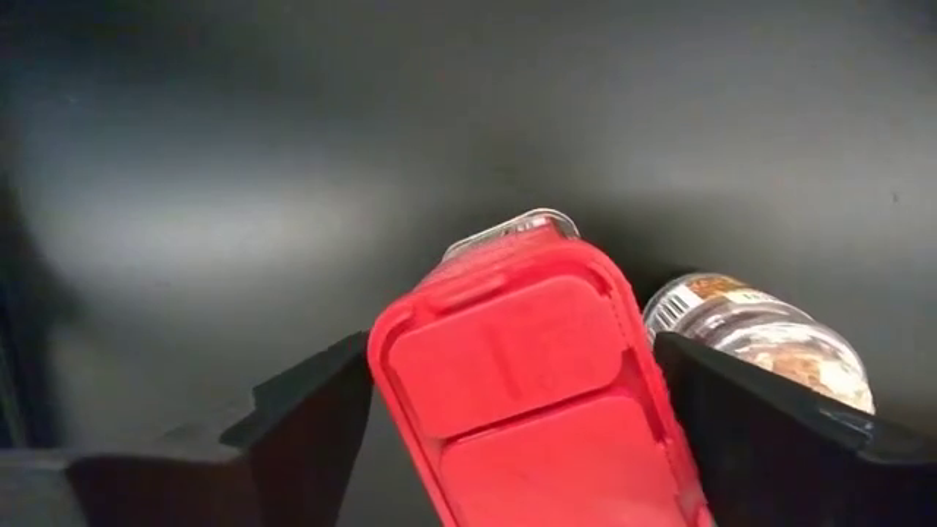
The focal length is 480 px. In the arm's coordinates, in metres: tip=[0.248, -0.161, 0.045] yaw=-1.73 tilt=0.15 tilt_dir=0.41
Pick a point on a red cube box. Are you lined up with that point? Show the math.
Red cube box: at (513, 368)
Going straight down, the gripper lands at: (516, 350)
Gap right in the image ≈ -0.002 m
Gap up in the image ≈ 0.010 m (as if seen from straight overhead; perspective puts the point's pixel below the landing spot)
Image right, in the arm's axes = (cos(yaw), sin(yaw)) = (cos(-1.73), sin(-1.73)) = (-0.159, -0.987)
Image up, in the arm's axes = (-sin(yaw), cos(yaw)) = (0.987, -0.159)
Move = gap right × image right + gap up × image up = -0.002 × (-0.159, -0.987) + 0.010 × (0.987, -0.159) = (0.010, 0.000) m
New position = tip + move = (0.248, -0.161) + (0.010, 0.000) = (0.258, -0.161) m
Distance to move = √(0.010² + 0.000²) = 0.010 m
Lined up (within 0.02 m)? 0.010 < 0.02, so yes
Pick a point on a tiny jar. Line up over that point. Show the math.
Tiny jar: at (762, 330)
Going straight down, the gripper lands at: (516, 350)
Gap right in the image ≈ 0.055 m
Gap up in the image ≈ 0.006 m
Image right, in the arm's axes = (cos(yaw), sin(yaw)) = (cos(-1.73), sin(-1.73)) = (-0.159, -0.987)
Image up, in the arm's axes = (-sin(yaw), cos(yaw)) = (0.987, -0.159)
Move = gap right × image right + gap up × image up = 0.055 × (-0.159, -0.987) + 0.006 × (0.987, -0.159) = (-0.003, -0.055) m
New position = tip + move = (0.248, -0.161) + (-0.003, -0.055) = (0.245, -0.216) m
Distance to move = √((-0.003)² + (-0.055)²) = 0.055 m
Lined up before the move (within 0.02 m)? 0.055 ≥ 0.02, so no
